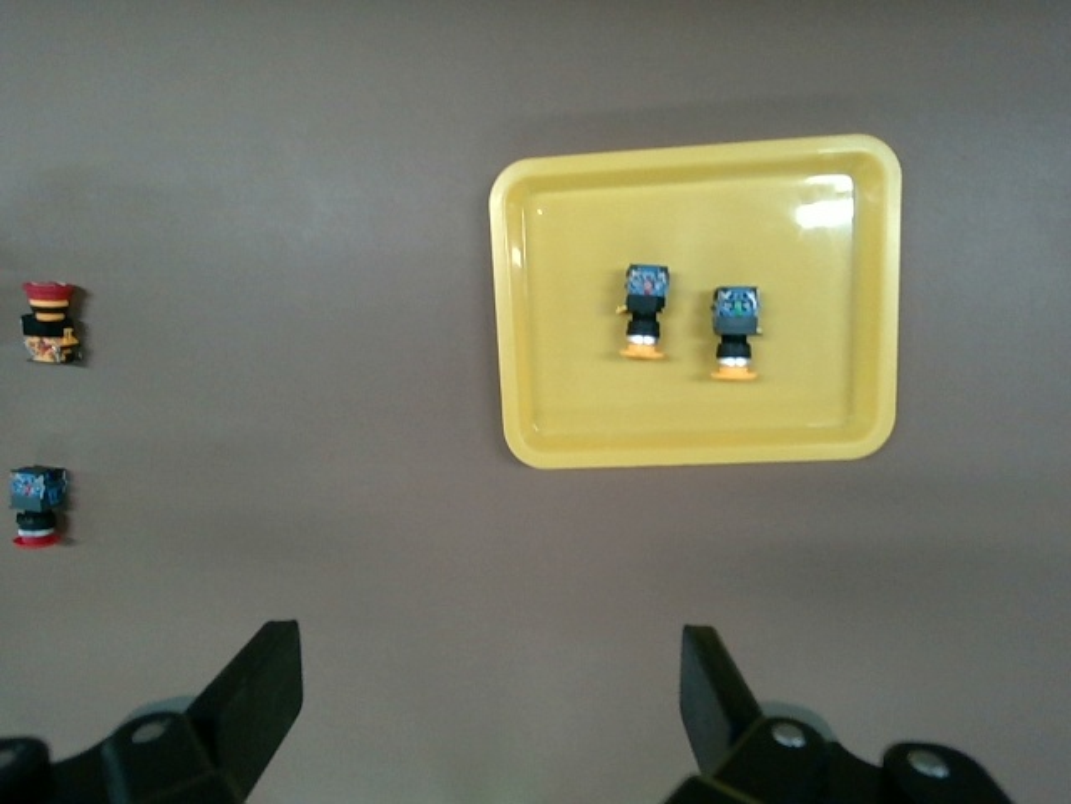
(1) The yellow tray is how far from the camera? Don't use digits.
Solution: Five hundred fifty millimetres
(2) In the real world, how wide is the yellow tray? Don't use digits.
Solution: Three hundred thirty-two millimetres
